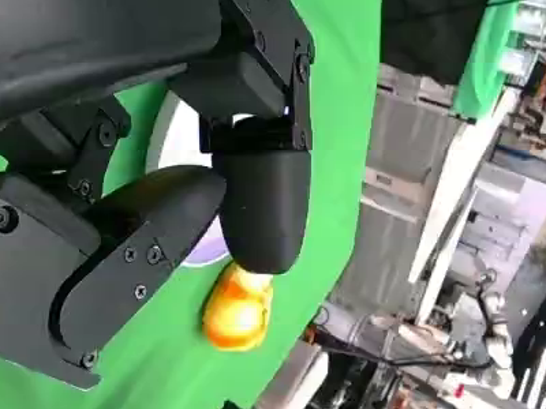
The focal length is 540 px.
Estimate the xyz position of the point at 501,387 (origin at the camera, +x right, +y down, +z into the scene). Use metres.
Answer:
(1.036, 0.839, 2.532)

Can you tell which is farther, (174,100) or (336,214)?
(336,214)

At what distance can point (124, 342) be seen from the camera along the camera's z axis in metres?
0.415

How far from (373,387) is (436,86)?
6.808 ft

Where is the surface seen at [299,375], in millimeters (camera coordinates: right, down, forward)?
(99, 660, 2087)

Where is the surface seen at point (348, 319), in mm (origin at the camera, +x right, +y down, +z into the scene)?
(372, 576, 2728)

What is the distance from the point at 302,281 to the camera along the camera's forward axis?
0.760 m

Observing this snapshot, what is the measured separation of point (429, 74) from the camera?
45.64 inches

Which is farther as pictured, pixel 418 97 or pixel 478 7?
pixel 418 97

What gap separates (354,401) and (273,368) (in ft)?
7.390

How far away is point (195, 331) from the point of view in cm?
52.1

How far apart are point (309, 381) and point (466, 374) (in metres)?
0.895

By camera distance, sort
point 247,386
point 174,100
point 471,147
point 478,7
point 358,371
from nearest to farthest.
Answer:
point 174,100 → point 247,386 → point 478,7 → point 471,147 → point 358,371

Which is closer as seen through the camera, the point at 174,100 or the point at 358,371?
the point at 174,100

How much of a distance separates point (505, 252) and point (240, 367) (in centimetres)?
546.5

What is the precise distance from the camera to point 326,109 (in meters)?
0.599

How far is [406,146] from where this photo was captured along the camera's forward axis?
150.9 centimetres

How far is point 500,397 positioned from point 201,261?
256.9 centimetres

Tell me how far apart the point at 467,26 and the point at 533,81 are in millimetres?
324

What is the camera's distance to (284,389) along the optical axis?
207.9 centimetres

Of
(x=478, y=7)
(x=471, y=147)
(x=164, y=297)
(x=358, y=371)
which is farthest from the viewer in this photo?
(x=358, y=371)

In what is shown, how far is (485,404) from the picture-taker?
2620 millimetres

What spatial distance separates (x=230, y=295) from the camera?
50.4 centimetres
